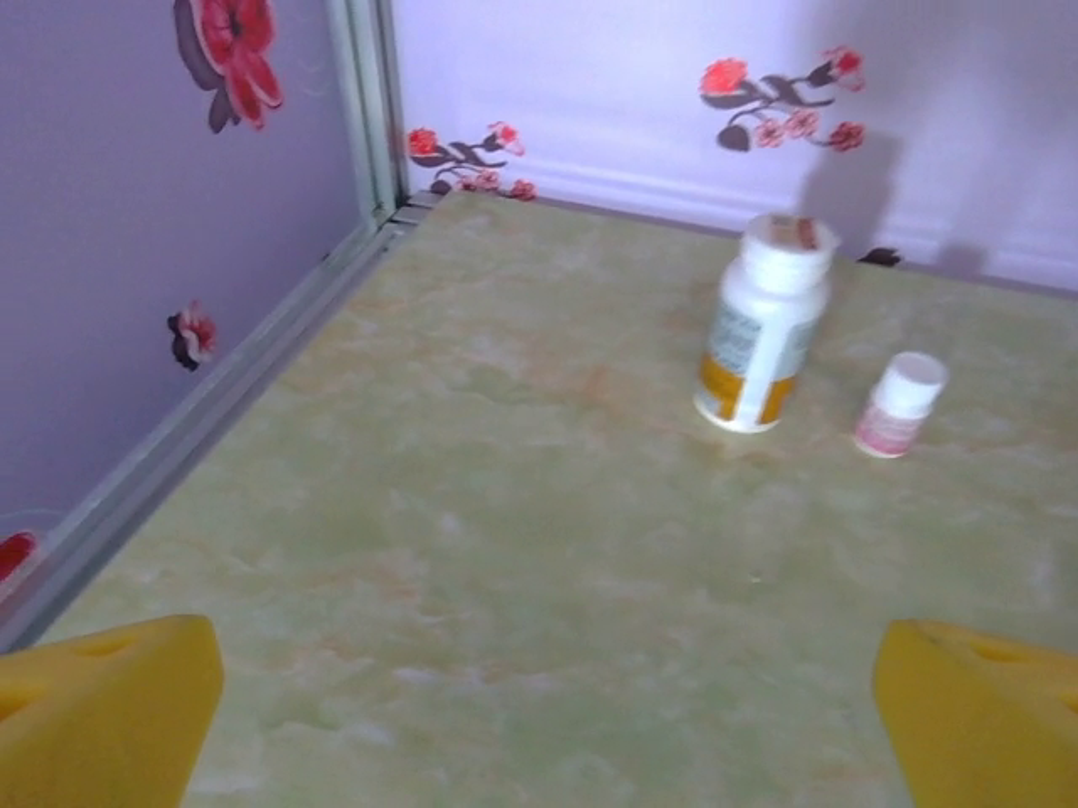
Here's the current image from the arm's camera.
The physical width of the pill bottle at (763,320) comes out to 4.6 centimetres.
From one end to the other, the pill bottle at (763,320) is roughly 11.2 centimetres.
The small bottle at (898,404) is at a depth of 32.0 centimetres.
